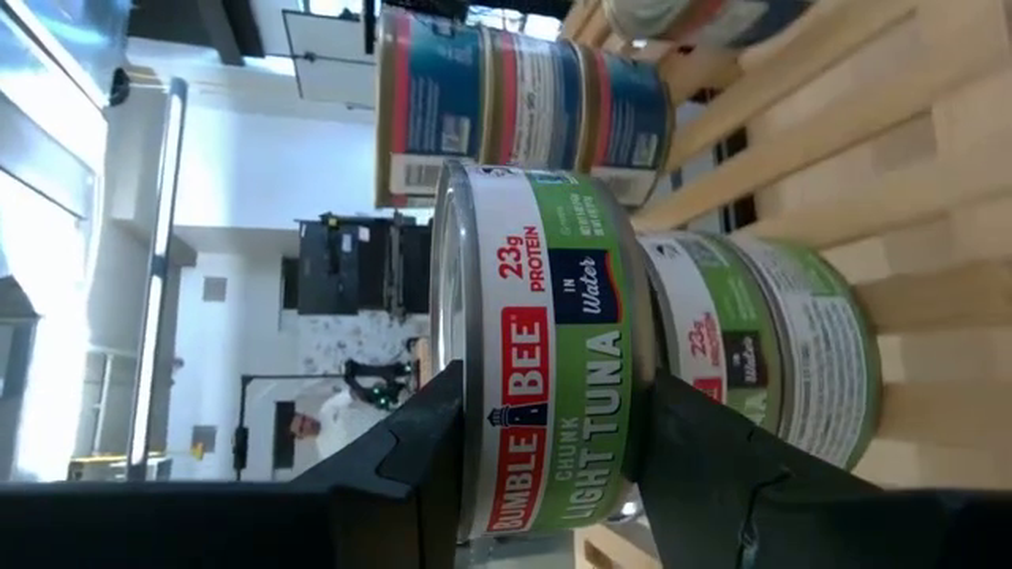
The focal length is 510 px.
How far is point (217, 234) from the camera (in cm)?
384.6
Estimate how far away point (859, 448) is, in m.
0.137
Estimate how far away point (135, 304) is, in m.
3.632
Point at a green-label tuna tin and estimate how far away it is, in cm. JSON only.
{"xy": [543, 318], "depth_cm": 8.4}
